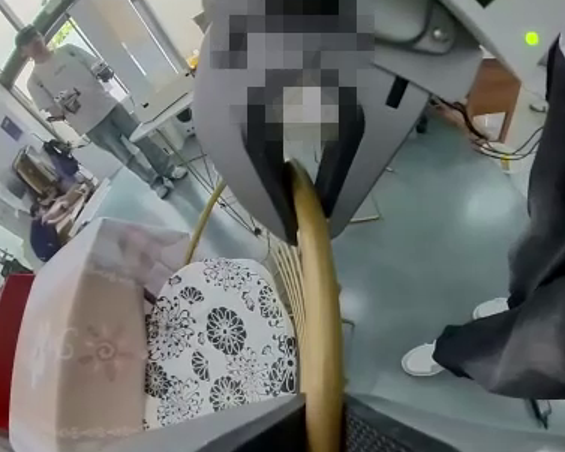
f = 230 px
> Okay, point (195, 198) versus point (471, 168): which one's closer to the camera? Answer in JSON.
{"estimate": "point (471, 168)"}
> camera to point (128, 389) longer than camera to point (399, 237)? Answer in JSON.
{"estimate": false}
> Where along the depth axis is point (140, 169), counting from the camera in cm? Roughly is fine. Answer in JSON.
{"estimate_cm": 186}
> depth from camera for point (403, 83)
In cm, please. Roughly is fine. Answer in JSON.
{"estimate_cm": 9}
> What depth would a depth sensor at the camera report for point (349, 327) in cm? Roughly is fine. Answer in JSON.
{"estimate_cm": 74}
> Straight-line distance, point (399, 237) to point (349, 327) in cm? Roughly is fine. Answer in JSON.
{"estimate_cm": 44}
